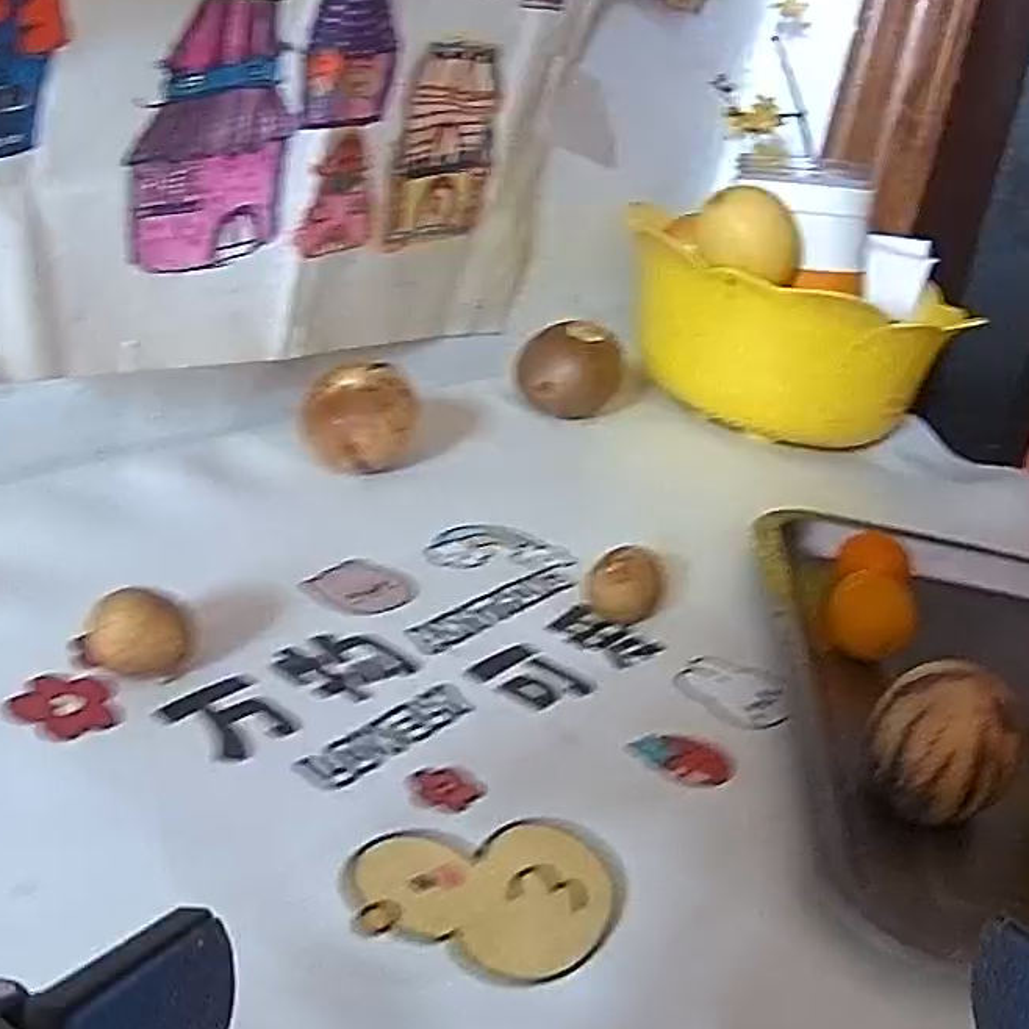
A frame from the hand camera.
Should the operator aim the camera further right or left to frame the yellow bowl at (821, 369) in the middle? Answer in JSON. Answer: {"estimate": "right"}
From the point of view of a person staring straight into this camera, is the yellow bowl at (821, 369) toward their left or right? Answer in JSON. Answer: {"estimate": "left"}
